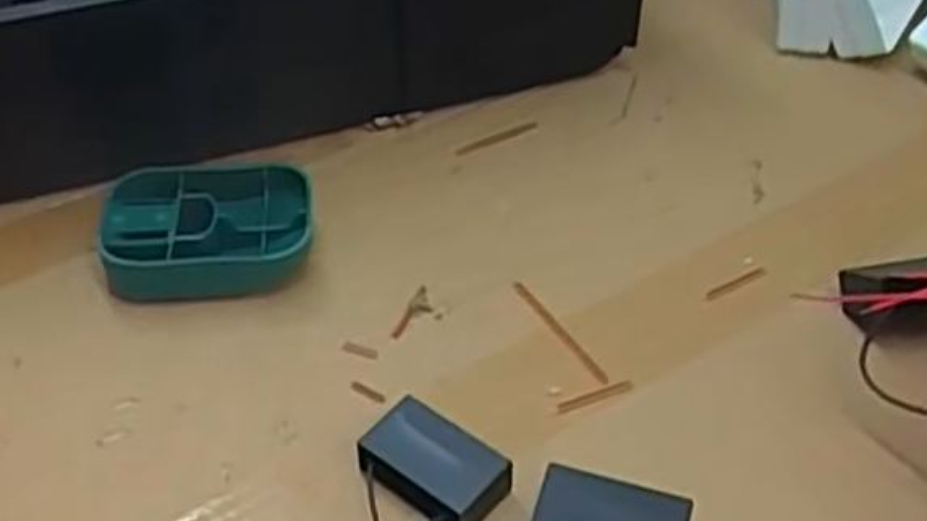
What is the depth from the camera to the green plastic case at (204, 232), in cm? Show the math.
Edges: (96, 237), (313, 229)
Actual size parallel to the image plane: about 9.8 cm
Apparent size = sqrt((313 - 96)^2 + (237 - 229)^2) = 217 px
Focal length: about 1060 px
Distance = focal length * actual size / apparent size = 1060 * 9.8 / 217 = 47.9 cm
